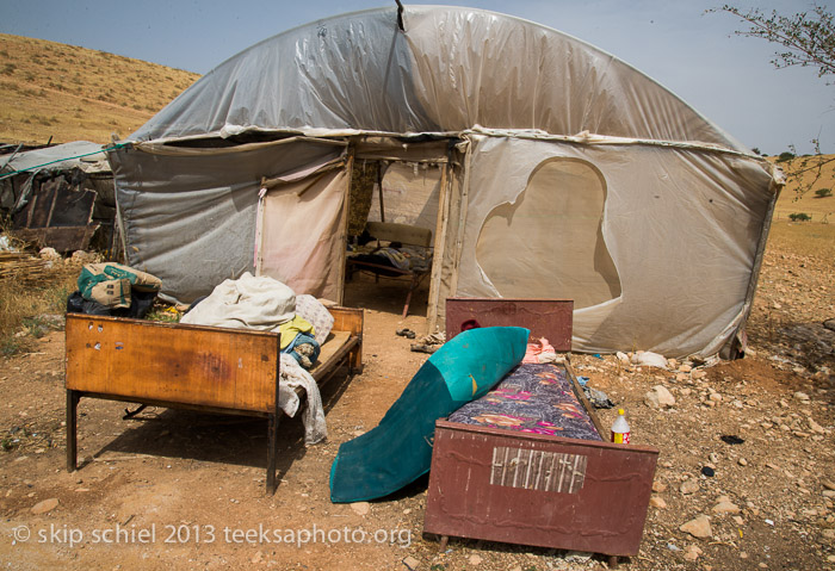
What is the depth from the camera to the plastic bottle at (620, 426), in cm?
319.3
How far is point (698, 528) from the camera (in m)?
3.314
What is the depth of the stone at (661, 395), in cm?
538.7
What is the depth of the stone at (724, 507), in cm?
358.4
